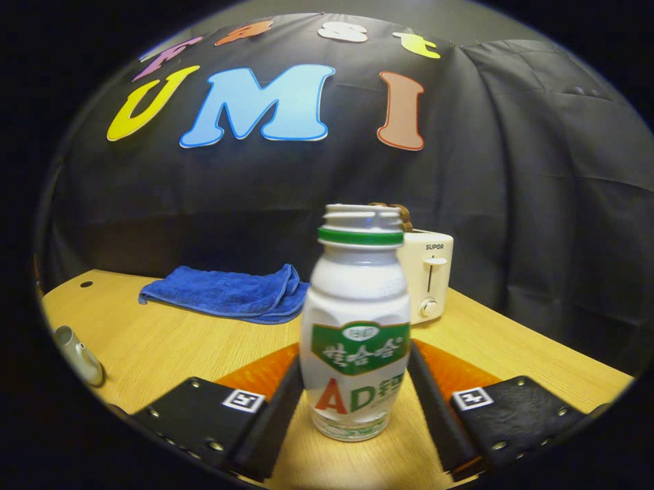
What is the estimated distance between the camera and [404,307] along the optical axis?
85 millimetres

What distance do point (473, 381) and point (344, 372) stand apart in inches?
2.60

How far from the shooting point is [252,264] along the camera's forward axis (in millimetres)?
498

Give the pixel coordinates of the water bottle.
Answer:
(355,327)

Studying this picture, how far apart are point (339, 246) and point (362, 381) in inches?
2.85

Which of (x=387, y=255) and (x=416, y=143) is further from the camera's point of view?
(x=416, y=143)

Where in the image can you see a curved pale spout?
(78, 354)

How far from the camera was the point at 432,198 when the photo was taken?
531 millimetres

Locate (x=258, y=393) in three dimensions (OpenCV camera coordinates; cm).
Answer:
(-3.6, 7.8, 7.7)

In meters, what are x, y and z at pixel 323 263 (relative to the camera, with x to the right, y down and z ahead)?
(-0.001, 0.009, 0.093)

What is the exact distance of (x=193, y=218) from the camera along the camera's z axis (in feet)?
1.472

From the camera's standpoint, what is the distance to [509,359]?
6.86 inches

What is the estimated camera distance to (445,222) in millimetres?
541

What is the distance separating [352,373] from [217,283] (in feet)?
1.306

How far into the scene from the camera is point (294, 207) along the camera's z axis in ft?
1.566

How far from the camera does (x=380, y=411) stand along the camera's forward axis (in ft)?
0.310

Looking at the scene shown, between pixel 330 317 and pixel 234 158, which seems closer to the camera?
pixel 330 317

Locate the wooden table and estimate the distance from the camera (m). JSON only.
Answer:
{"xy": [192, 347], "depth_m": 0.223}

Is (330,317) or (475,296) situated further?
(475,296)

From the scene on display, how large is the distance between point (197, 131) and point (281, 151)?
236 mm
